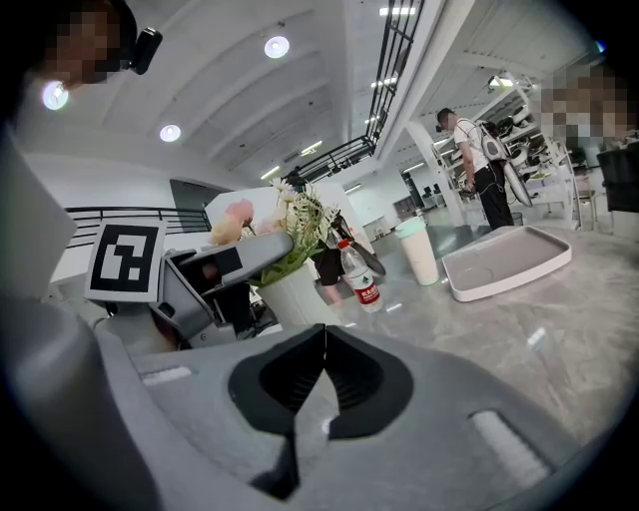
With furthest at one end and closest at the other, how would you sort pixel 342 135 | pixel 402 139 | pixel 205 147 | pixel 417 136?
1. pixel 342 135
2. pixel 205 147
3. pixel 402 139
4. pixel 417 136

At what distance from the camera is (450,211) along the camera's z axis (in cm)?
253.9

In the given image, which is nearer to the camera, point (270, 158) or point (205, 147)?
point (205, 147)

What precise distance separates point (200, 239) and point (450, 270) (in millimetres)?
5022

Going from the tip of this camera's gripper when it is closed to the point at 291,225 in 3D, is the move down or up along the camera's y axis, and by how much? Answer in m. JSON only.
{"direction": "up", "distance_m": 0.085}

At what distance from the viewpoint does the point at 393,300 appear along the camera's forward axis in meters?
0.423

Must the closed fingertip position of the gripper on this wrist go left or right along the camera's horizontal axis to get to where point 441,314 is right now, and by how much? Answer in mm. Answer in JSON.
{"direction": "right", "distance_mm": 268}

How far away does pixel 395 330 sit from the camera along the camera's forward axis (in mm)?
306

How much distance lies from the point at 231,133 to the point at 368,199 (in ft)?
19.303

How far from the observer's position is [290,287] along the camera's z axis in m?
0.175

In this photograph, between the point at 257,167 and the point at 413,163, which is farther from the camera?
the point at 257,167

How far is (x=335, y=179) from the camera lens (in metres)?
5.035

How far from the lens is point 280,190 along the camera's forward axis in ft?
0.658

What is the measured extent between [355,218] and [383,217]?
2.523 m

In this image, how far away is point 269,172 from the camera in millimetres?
7631

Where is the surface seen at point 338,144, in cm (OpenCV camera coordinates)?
(90.5, -604.7, 749.3)

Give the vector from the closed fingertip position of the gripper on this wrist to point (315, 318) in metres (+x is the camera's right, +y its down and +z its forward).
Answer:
(-0.003, 0.034, 0.076)

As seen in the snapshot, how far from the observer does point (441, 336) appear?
220mm

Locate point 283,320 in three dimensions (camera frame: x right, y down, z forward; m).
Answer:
(-0.053, 0.093, 0.186)

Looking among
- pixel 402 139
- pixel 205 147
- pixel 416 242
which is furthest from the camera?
pixel 205 147

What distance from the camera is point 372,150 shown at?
4.707 m

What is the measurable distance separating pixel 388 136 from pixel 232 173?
22.152 ft

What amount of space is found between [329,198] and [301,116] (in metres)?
4.861

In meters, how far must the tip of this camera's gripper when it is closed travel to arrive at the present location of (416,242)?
0.388

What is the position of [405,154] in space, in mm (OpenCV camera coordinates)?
(3054, -3569, 4600)

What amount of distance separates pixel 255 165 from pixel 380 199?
20.562 feet

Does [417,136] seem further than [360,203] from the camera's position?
No
